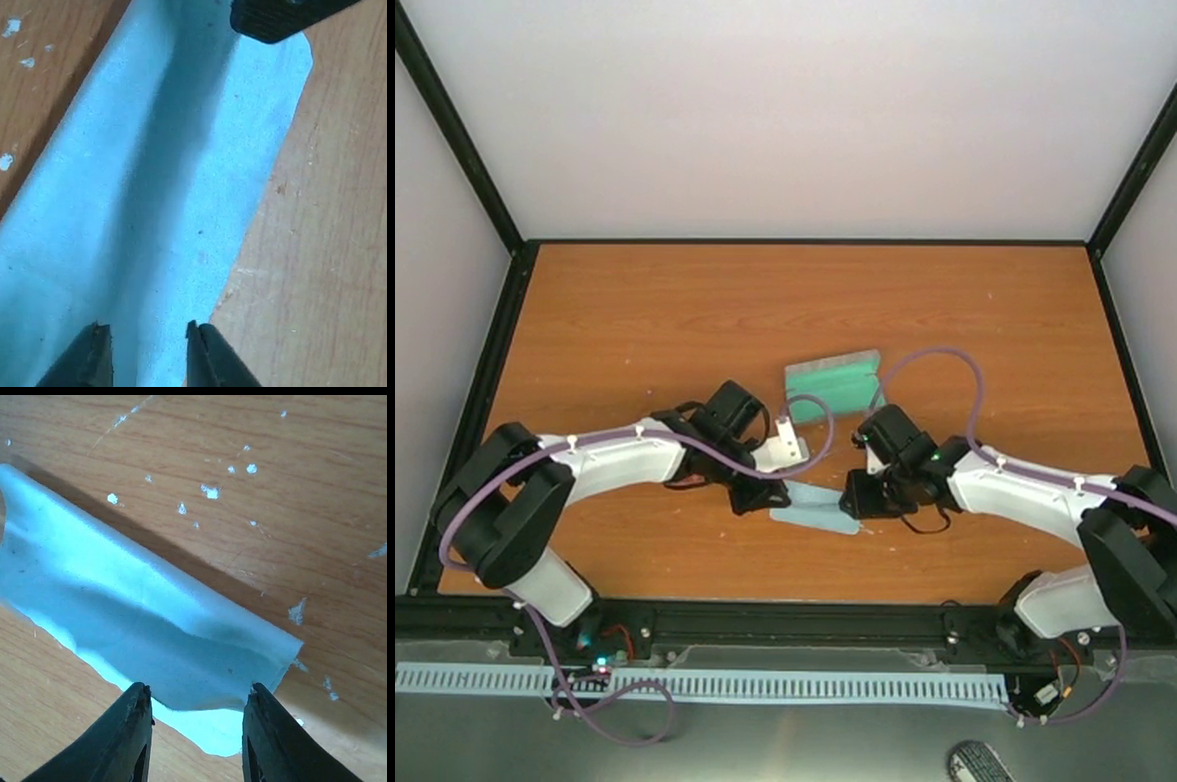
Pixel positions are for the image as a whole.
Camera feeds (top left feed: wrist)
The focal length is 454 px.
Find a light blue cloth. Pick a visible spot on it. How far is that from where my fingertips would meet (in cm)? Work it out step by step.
Where the fingertips would meet: at (148, 352), depth ~ 9.5 cm
Light blue cloth: at (147, 187), depth ~ 13.5 cm
Forward = object depth - fingertip depth = 13.5 - 9.5 = 4.0 cm
Right of the fingertips ~ 0.0 cm
Down from the fingertips ~ -3.5 cm
Straight-line distance = sqrt(forward**2 + right**2 + down**2) = sqrt(4.0**2 + 0.0**2 + (-3.5)**2) = 5.3 cm
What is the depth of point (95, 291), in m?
0.126
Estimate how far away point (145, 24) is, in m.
0.138
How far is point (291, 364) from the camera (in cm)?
13.8
